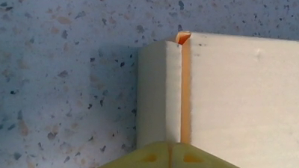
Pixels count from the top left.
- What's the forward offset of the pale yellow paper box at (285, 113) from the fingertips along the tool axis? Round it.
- 3 centimetres
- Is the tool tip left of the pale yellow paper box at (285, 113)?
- yes
